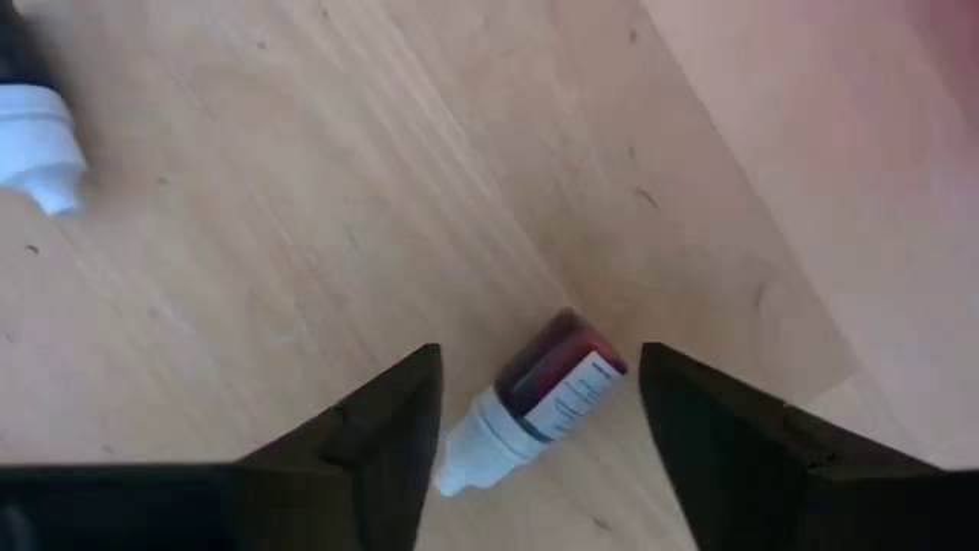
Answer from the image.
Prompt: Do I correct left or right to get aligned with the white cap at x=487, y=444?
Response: Looks like left.

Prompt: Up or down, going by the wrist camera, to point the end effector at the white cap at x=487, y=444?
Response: In the picture, down.

